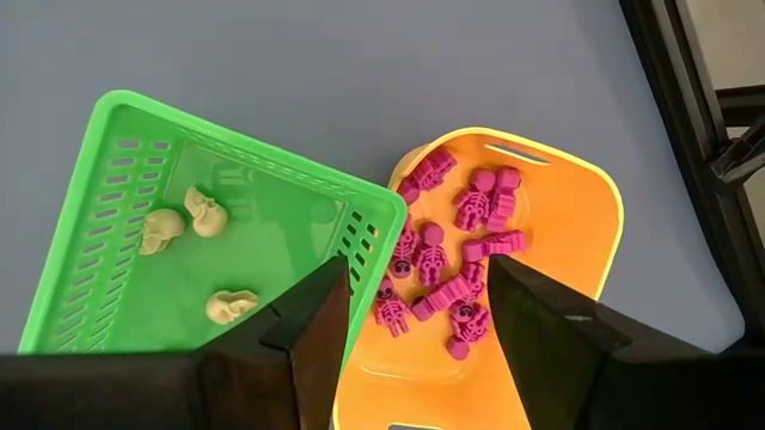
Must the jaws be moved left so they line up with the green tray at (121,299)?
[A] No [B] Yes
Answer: [B]
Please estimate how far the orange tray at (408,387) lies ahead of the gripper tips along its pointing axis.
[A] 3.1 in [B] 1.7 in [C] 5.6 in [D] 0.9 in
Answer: [A]
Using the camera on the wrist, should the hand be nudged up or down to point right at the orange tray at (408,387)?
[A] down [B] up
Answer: [A]
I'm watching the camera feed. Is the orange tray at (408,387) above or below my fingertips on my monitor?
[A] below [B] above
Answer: [A]
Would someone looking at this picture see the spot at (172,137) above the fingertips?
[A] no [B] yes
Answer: [B]
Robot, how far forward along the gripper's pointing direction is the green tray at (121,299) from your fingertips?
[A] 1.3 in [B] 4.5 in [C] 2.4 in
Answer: [C]
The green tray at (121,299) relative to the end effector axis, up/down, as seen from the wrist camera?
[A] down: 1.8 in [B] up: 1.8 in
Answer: [A]
